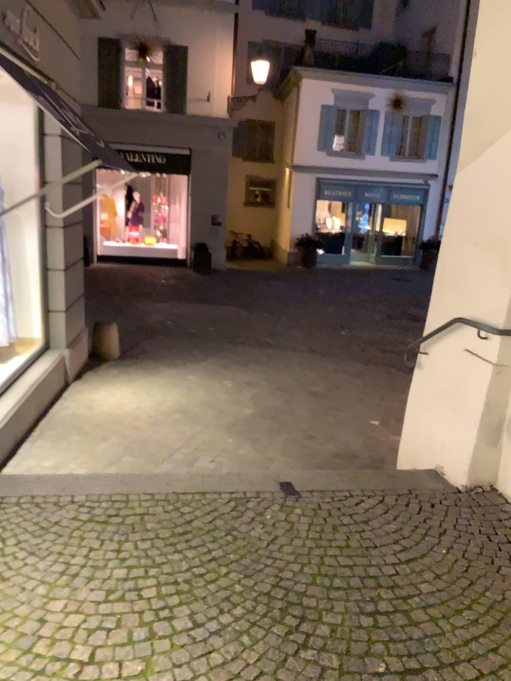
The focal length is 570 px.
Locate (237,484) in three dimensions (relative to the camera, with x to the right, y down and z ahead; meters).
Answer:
(-0.09, 0.79, 2.98)

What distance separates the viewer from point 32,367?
4832 mm

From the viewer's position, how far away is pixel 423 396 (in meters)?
3.69

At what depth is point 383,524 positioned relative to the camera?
2.62 metres

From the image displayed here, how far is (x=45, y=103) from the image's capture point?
322 centimetres

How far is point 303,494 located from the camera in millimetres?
2902

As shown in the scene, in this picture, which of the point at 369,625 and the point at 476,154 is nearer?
the point at 369,625

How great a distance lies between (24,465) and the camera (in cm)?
379

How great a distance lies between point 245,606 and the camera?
1979 millimetres

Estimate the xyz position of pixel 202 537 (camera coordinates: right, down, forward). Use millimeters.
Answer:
(-224, 876, 2441)

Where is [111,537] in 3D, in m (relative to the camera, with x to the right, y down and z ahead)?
(-0.60, 0.86, 2.39)

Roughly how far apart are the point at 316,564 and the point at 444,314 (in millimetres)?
1744

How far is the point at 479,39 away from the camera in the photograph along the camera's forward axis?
10.7ft

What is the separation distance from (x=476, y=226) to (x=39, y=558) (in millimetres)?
2751

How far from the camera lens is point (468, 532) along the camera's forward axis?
258cm

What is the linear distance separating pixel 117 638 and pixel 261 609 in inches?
19.1

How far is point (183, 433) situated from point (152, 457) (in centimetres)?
51

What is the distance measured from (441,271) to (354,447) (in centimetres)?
173

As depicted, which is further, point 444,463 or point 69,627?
point 444,463

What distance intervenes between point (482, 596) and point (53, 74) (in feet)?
15.4
